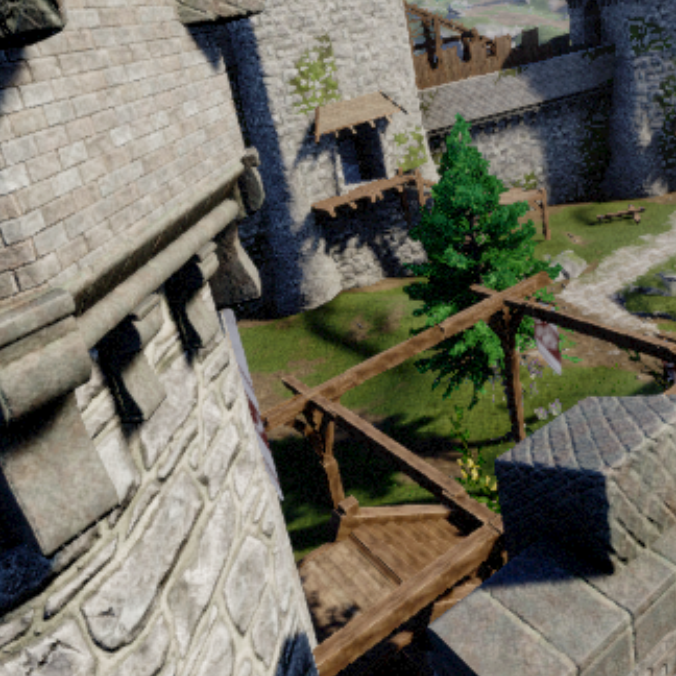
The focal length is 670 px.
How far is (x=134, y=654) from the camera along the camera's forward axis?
504 centimetres

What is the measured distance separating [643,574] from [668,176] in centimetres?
4664

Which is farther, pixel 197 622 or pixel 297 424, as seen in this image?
pixel 297 424

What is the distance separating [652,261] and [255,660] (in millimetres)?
35122

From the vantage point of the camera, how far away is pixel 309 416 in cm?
1572

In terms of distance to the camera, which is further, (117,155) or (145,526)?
(145,526)

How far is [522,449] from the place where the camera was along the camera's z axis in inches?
247

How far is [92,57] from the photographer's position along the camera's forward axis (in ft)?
12.6

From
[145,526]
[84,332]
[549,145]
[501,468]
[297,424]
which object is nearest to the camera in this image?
[84,332]

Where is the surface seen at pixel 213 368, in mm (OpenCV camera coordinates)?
(-1156, 229, 6328)

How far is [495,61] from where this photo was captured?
136ft

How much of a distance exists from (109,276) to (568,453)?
393 centimetres

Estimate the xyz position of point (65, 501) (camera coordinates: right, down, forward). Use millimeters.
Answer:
(-1492, 857, 3843)

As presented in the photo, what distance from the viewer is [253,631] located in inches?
271

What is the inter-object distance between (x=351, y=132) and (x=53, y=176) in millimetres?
33303

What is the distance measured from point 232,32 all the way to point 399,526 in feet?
89.6

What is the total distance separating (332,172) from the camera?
36071 millimetres

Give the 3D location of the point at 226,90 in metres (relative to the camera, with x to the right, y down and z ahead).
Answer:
(-1.01, -2.25, 5.74)

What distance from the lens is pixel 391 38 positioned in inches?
1401

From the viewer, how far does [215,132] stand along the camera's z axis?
18.0 feet

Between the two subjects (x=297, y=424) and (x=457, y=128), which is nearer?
(x=297, y=424)

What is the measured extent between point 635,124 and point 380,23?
19.9 metres

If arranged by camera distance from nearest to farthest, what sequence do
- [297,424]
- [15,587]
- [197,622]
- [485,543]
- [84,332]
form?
1. [84,332]
2. [15,587]
3. [197,622]
4. [485,543]
5. [297,424]
